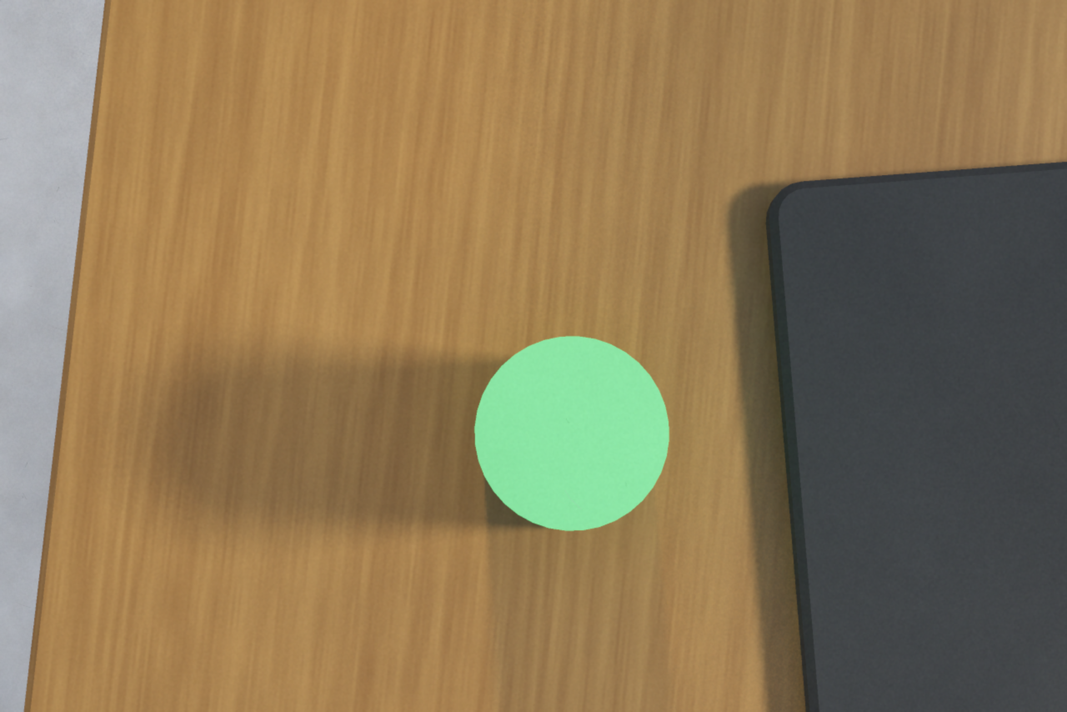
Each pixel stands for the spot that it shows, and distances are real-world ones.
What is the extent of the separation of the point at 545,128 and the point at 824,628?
0.14 metres

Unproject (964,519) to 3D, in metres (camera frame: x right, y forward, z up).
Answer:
(0.101, 0.532, -0.038)

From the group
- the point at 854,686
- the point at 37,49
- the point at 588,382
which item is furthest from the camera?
the point at 37,49

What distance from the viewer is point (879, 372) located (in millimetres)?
535

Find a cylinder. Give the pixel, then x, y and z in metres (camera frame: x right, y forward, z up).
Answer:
(572, 433), at (0.008, 0.471, -0.016)

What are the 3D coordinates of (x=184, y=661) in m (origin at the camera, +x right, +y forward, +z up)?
(-0.083, 0.542, -0.073)

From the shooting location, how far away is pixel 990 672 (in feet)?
1.74

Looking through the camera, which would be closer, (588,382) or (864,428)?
(588,382)

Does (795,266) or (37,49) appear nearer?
(795,266)

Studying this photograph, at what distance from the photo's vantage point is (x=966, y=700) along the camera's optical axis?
52.9 centimetres

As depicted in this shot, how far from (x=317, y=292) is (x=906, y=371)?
5.58 inches

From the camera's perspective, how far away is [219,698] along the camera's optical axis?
0.54 meters

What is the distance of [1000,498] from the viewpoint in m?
0.53

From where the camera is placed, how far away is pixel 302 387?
21.51 inches

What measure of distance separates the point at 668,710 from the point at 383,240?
0.13 meters

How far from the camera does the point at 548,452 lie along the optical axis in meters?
0.47

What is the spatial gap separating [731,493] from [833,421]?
31 mm

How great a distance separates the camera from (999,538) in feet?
1.75
